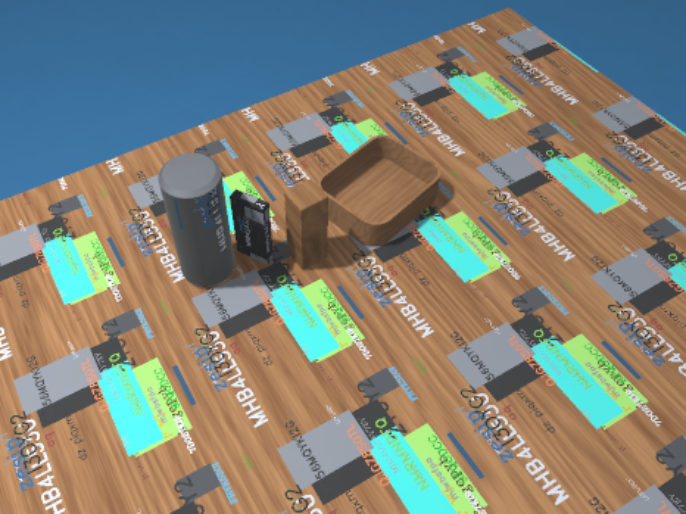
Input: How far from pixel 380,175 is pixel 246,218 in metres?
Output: 0.184
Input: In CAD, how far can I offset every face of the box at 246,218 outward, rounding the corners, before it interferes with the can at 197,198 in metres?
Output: 0.007
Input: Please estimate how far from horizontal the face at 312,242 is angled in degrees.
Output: 90
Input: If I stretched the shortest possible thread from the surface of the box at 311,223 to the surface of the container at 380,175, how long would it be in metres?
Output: 0.031
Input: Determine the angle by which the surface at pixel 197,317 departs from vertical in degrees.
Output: 90
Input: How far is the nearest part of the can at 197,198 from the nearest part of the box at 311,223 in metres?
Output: 0.054
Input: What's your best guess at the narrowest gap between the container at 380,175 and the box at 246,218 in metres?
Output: 0.075
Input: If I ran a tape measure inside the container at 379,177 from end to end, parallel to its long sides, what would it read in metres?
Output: 0.106
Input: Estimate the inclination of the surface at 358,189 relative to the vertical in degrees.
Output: 90
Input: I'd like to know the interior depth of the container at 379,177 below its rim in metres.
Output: 0.031
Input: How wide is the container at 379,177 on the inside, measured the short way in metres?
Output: 0.084
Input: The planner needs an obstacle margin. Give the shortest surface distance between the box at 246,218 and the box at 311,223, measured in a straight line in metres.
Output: 0.016
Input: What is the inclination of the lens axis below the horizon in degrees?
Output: 52
